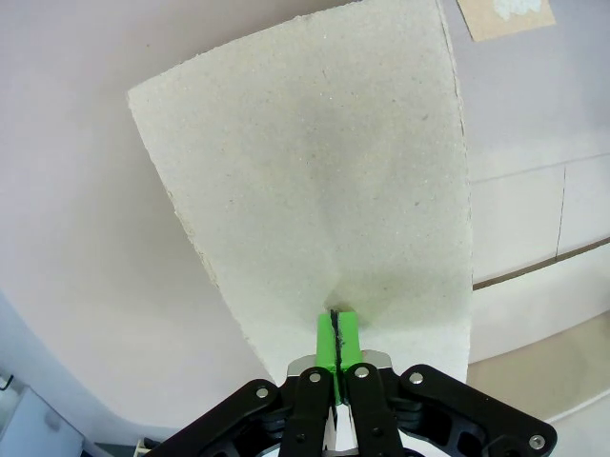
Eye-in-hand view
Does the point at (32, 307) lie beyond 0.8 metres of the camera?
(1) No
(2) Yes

1

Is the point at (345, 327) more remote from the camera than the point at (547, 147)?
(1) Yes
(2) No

2

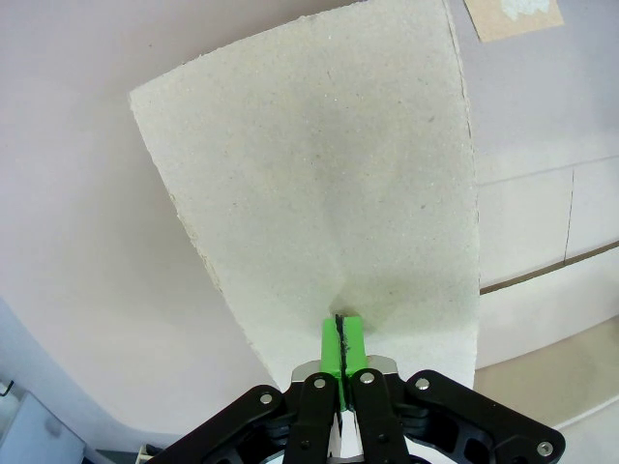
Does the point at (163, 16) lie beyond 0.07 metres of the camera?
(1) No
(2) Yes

2

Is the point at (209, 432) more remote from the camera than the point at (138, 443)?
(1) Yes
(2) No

2

